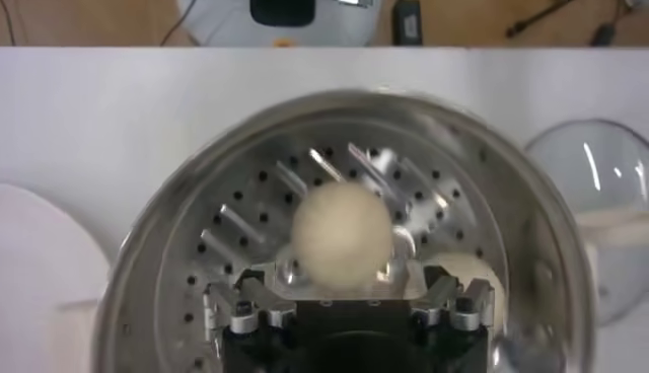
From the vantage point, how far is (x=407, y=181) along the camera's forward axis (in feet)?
0.835

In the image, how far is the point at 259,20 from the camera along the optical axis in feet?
2.802

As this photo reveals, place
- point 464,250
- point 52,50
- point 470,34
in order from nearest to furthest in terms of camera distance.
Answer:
point 464,250, point 52,50, point 470,34

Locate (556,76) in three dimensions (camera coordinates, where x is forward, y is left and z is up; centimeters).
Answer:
(44.3, -30.3, 15.1)

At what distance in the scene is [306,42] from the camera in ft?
2.856

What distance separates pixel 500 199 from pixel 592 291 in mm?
82

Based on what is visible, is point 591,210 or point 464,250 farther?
point 591,210

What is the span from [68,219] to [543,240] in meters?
0.425

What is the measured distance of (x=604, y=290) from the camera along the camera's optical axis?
457mm

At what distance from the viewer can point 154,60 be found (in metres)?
0.362

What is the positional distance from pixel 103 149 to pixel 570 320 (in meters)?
0.439

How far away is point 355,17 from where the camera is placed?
889mm

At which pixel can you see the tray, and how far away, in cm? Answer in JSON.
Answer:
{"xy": [233, 218], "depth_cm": 23.5}

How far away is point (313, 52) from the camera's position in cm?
38.9

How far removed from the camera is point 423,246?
10.25 inches

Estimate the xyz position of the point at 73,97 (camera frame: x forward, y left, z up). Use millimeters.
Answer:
(350, 268, 97)

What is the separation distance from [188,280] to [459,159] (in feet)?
0.710

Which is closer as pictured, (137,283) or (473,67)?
(137,283)

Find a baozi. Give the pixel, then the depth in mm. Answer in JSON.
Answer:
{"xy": [340, 231], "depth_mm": 205}
